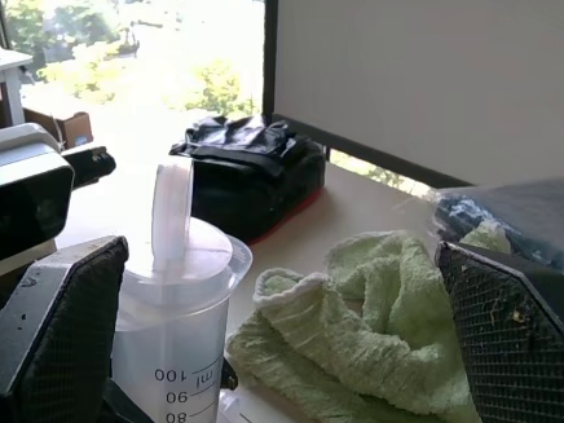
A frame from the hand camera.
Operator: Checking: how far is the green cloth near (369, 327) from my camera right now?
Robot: Approximately 40.8 centimeters.
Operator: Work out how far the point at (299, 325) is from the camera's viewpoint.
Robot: Approximately 39.8 centimeters.
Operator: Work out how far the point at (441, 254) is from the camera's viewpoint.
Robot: Approximately 10.4 centimeters.
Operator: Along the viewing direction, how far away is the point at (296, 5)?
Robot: Approximately 102.8 centimeters.
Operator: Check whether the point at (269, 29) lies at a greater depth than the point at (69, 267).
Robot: Yes.
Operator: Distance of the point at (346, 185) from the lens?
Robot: Approximately 69.3 centimeters.
